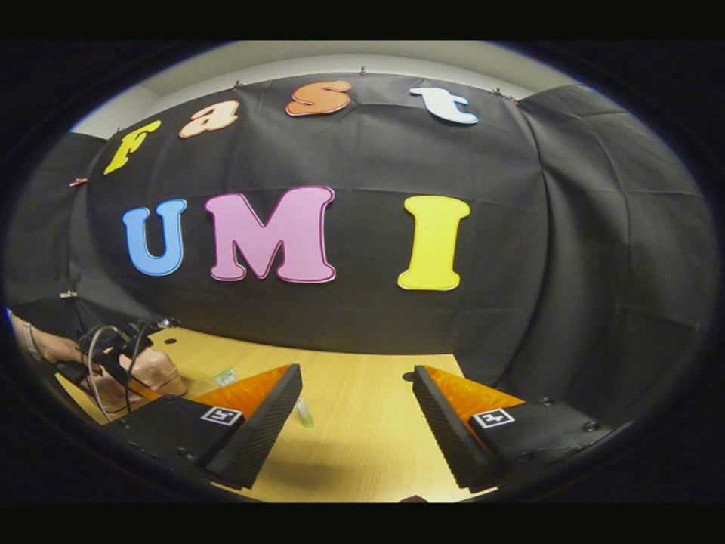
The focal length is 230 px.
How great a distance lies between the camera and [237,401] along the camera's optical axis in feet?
0.26

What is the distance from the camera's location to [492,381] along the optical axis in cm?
65.3

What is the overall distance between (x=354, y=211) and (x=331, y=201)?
0.06 metres

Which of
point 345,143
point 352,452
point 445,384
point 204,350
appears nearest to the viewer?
point 445,384

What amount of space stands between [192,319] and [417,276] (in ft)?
2.63

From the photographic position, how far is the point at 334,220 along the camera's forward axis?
53.1 cm

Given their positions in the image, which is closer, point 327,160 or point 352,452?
point 352,452

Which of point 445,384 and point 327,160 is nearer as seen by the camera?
point 445,384

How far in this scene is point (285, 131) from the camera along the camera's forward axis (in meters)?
0.46

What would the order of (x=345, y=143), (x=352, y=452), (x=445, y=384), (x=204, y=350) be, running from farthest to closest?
(x=204, y=350) → (x=345, y=143) → (x=352, y=452) → (x=445, y=384)

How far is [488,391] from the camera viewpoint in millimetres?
91

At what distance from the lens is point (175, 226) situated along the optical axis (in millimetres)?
526

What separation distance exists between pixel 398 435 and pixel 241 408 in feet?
1.39

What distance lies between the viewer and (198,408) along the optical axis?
2.26 inches

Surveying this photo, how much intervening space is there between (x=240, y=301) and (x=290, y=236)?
0.935ft

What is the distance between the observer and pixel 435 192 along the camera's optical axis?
1.634ft

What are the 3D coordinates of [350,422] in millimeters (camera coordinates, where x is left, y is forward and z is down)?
(25, 386, 365)

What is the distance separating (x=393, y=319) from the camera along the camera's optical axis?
618mm

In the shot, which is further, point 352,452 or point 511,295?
point 511,295

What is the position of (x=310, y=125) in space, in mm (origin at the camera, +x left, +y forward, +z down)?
(128, 452, -437)

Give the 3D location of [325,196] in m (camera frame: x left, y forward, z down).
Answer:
(0.085, 0.512, -0.204)

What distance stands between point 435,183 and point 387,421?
62.9 cm

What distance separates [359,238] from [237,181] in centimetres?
38.1
